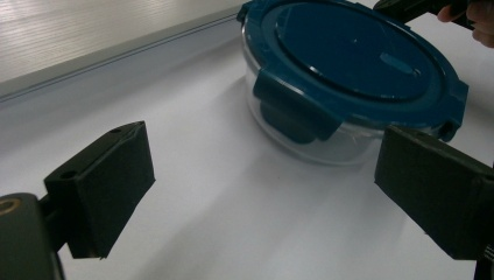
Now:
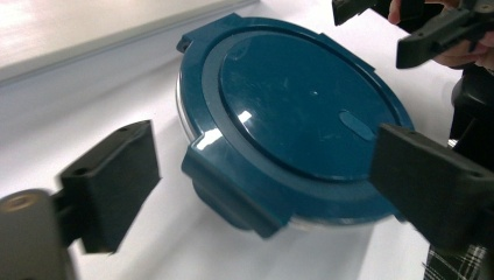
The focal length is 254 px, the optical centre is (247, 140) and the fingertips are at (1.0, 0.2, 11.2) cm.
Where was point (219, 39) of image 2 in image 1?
[269, 8]
